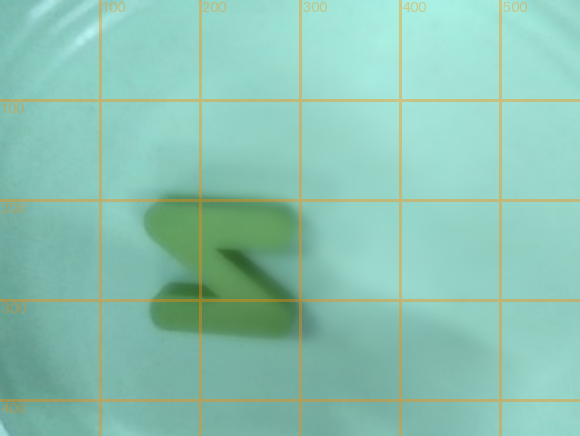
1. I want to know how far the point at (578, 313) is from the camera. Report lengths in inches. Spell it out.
seven inches
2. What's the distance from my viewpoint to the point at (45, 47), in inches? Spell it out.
six inches
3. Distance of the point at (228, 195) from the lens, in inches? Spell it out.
seven inches
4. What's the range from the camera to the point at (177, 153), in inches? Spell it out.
seven inches
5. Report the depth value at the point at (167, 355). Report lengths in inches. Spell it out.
seven inches
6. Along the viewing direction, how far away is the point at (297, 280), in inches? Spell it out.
seven inches
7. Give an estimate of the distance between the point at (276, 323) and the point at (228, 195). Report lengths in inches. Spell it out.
one inch
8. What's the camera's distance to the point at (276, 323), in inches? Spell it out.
seven inches
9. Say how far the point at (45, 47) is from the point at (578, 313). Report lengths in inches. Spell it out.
five inches
